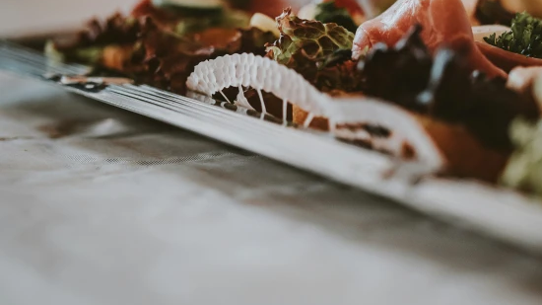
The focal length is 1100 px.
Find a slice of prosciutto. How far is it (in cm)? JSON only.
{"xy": [431, 20], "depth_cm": 36.7}
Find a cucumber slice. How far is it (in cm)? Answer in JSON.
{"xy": [188, 5], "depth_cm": 45.5}
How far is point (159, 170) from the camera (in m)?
0.357
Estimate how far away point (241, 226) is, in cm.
31.9
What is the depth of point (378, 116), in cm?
32.0
